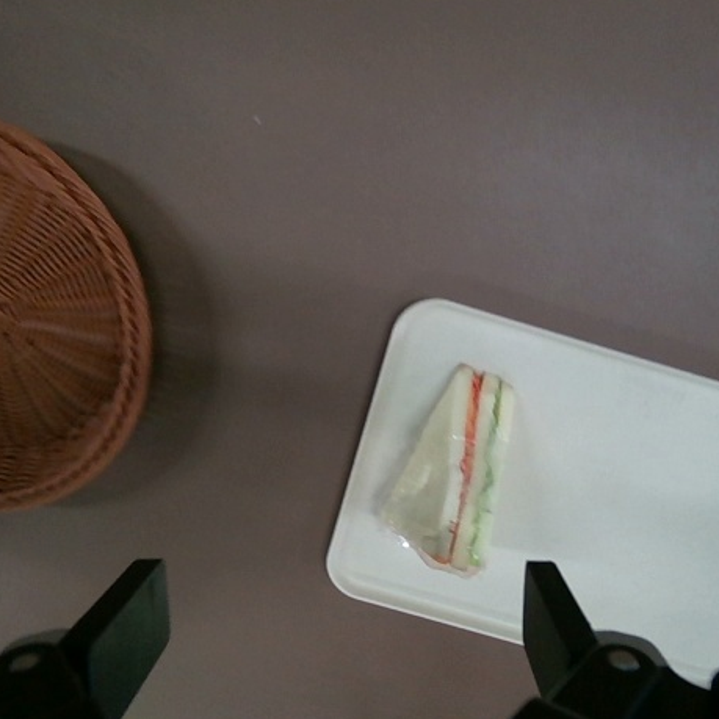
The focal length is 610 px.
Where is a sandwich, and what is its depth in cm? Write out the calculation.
Location: (455, 467)
Edges: (426, 559), (482, 372)
Size in pixels = sqrt((482 - 426)^2 + (559 - 372)^2) = 195 px
Physical size: about 15.8 cm
Distance from the camera = focal length * physical size / size in pixels = 610 * 15.8 / 195 = 49.4 cm
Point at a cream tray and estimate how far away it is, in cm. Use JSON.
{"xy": [674, 491], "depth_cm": 48.7}
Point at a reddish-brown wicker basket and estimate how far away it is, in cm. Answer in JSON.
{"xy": [0, 303], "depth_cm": 46.2}
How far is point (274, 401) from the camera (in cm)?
48.7
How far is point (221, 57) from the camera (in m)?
0.426
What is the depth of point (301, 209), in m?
0.449
